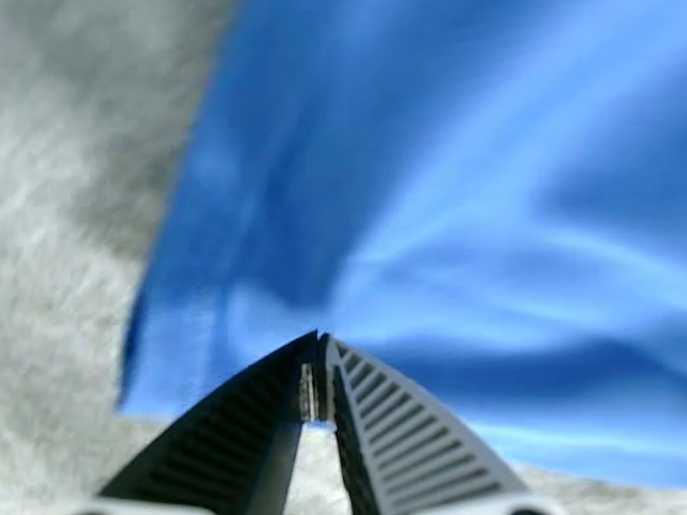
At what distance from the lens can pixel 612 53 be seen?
0.112 metres

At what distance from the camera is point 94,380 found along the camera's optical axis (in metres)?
0.160

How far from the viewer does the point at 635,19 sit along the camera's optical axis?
107mm

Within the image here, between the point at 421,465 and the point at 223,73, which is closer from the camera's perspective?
the point at 421,465

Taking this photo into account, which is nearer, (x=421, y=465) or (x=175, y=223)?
(x=421, y=465)

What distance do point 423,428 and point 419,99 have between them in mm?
65

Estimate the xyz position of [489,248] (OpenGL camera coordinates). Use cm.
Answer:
(3.5, 0.2, -13.4)

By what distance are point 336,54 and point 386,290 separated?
57 millimetres

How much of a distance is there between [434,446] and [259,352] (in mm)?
74

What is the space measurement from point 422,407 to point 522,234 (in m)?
0.056

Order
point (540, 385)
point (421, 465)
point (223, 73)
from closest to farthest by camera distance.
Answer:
point (421, 465), point (223, 73), point (540, 385)

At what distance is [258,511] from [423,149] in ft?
0.254

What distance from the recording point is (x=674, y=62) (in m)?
0.111

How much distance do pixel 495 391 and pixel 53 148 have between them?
125 millimetres

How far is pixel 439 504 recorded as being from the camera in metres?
0.076

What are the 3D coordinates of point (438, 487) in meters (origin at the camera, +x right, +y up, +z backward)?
(0.013, -0.032, -0.079)

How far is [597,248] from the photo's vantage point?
0.131 metres

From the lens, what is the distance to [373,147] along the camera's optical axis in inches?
4.73

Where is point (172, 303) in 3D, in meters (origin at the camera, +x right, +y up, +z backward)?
(-0.044, -0.012, -0.143)

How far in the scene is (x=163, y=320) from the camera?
0.480 feet

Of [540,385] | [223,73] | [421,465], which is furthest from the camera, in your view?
[540,385]

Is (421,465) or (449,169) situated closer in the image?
(421,465)

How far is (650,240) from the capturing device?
0.424 feet
